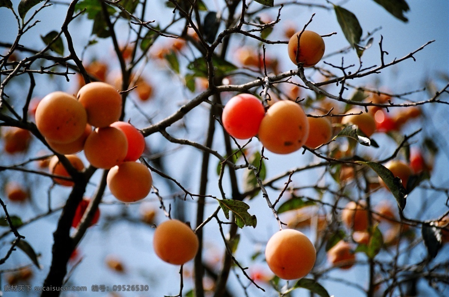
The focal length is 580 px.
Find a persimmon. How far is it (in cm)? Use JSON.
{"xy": [283, 128], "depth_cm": 62.5}
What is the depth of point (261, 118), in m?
0.66
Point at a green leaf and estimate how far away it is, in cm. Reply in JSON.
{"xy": [390, 182], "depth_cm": 72.4}
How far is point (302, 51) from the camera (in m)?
0.70
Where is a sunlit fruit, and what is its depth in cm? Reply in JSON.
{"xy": [290, 254], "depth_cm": 67.3}
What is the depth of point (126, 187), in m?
0.73
